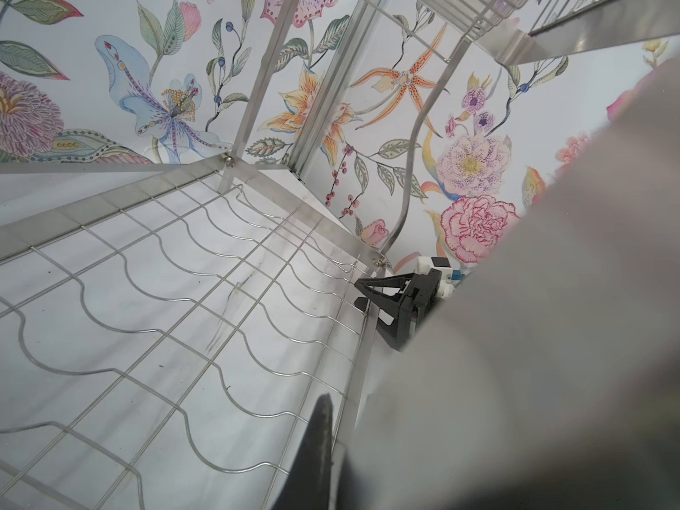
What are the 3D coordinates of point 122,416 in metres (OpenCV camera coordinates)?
(-0.158, 0.109, 0.218)

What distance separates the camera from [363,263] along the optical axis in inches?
21.23

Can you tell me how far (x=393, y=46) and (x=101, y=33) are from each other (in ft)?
1.495

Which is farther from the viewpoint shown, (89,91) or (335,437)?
(89,91)

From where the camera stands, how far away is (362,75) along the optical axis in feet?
1.947

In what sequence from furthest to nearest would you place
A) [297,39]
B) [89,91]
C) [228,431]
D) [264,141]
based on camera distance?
[264,141] > [297,39] > [89,91] > [228,431]

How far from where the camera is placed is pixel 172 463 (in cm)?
21.5

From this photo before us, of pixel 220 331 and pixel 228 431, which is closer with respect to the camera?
pixel 228 431

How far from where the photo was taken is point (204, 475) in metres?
0.220

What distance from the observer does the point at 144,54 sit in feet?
1.240

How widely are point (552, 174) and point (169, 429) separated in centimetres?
58.6

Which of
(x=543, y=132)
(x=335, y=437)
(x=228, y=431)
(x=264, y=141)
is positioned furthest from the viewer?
(x=264, y=141)

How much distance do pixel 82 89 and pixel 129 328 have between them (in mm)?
296

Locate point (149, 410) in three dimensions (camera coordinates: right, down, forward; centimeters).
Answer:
(-14.5, 11.1, 22.8)

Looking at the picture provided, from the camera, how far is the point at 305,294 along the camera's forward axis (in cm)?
39.3

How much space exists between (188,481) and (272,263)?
0.777 feet

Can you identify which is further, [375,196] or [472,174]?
[375,196]

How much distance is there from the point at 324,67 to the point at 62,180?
1.549 ft

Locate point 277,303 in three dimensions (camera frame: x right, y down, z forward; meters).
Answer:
(-0.075, 0.054, 0.354)

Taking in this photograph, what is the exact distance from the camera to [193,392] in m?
0.250

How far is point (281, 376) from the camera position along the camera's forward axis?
299 mm

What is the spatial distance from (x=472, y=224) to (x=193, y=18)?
53.4 cm

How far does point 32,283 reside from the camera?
245mm
